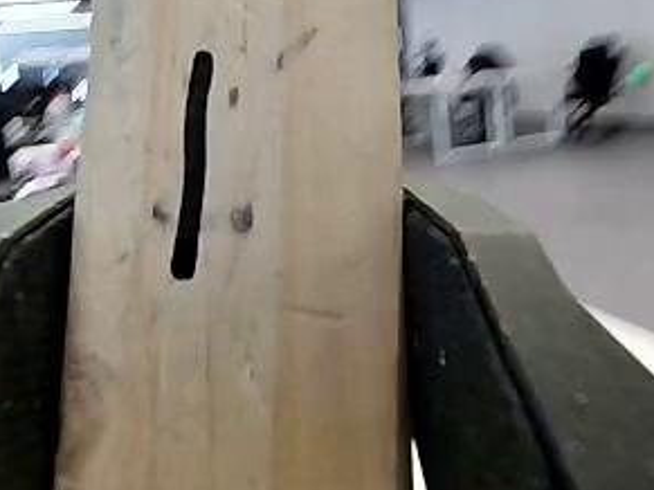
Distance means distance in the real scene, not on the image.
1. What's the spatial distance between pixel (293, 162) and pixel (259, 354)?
~2.2 centimetres
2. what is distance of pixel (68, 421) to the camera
~7.5 centimetres
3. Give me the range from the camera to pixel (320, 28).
~8.2 centimetres
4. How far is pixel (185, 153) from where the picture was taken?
~7.9 centimetres
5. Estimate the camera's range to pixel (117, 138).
~7.8 centimetres
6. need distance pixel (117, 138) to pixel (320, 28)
~2.8 centimetres
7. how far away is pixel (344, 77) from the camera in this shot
~8.2 centimetres
